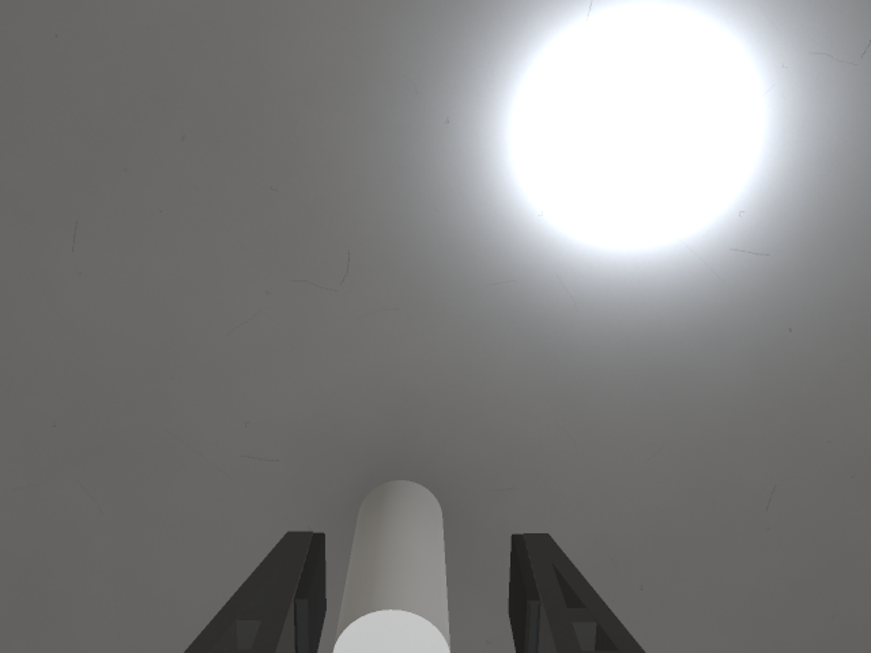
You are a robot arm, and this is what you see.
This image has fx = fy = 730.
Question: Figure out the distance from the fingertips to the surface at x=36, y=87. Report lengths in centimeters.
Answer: Roughly 17 cm.

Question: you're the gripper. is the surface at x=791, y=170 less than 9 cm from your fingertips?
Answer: No.

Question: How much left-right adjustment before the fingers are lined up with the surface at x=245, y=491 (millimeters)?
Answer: 54 mm to the left.

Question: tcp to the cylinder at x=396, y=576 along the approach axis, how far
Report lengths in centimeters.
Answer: Roughly 5 cm.

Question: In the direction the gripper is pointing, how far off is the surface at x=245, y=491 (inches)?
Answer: Roughly 4 in.

